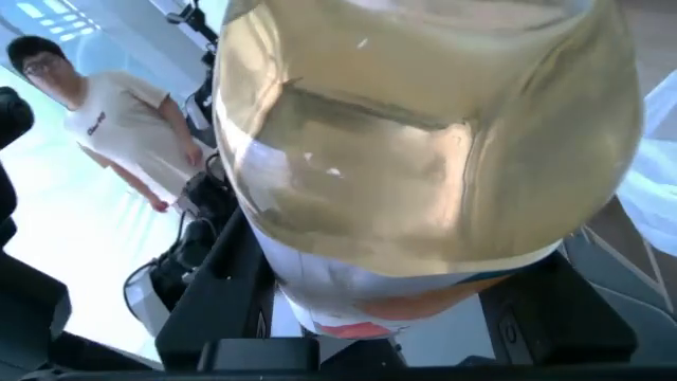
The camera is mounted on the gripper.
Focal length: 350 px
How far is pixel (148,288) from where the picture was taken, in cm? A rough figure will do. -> 58 centimetres.
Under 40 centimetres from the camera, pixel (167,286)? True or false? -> False.
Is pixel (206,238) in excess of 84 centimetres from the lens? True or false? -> False.
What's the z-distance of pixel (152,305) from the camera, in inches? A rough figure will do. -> 23 inches.
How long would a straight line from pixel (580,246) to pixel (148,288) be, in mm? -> 1076 millimetres.
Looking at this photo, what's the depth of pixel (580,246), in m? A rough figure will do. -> 0.97 metres.
